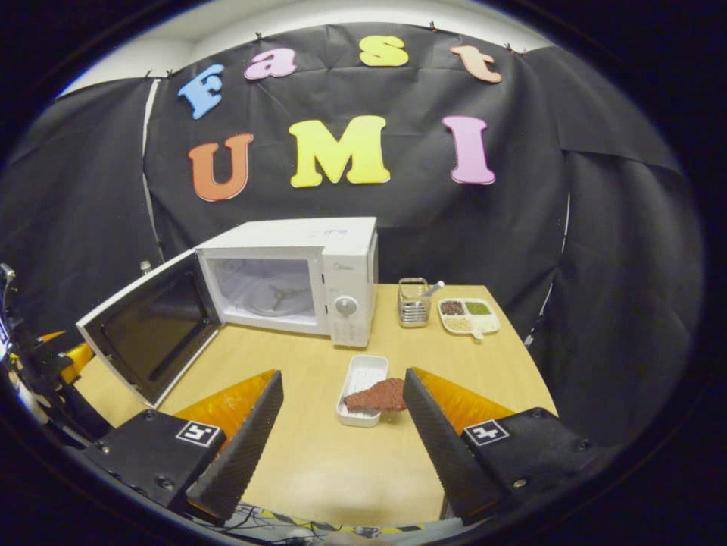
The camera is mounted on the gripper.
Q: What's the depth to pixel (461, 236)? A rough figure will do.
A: around 83 centimeters
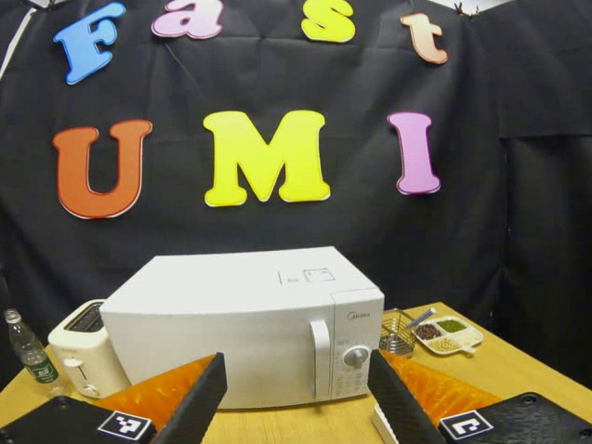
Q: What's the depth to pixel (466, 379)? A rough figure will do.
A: around 42 centimeters
